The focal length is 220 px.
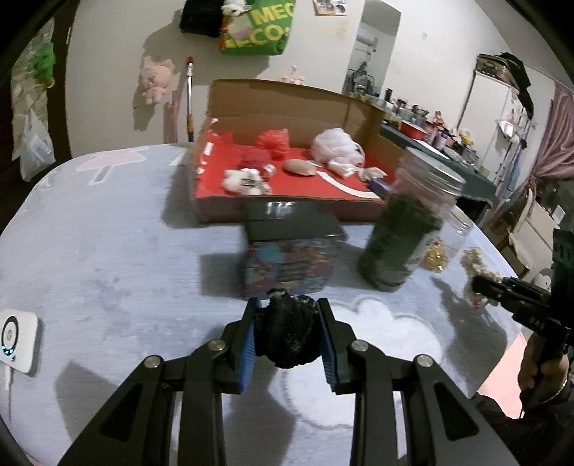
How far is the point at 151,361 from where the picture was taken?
0.208 ft

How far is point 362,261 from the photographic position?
20.9cm

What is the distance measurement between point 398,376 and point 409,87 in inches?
71.07

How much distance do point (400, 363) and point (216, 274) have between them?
150 millimetres

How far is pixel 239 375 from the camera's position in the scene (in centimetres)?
6.8

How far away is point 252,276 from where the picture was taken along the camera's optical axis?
0.482 ft

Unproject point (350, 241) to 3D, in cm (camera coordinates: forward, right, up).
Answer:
(24.1, 7.1, 0.8)

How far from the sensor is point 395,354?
0.493ft

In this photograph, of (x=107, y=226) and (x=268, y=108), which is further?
(x=268, y=108)

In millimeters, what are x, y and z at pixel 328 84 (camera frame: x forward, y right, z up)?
(1037, 248, 989)

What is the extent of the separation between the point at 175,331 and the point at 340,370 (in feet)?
0.392

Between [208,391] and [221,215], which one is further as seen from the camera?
[221,215]

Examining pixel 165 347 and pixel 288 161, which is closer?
pixel 165 347

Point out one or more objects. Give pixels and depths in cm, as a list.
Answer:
- pale tablecloth (107, 251): 16.5 cm
- white fluffy ball (335, 146): 36.0 cm
- green label (401, 243): 16.4 cm
- red floor (287, 186): 29.5 cm
- black fuzzy ball (287, 333): 9.9 cm
- red fluffy ball (274, 141): 33.0 cm

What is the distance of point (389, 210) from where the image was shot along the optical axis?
167 mm

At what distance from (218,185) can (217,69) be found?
1091mm

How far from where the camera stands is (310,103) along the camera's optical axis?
1.210ft

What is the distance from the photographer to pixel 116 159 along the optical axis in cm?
29.7
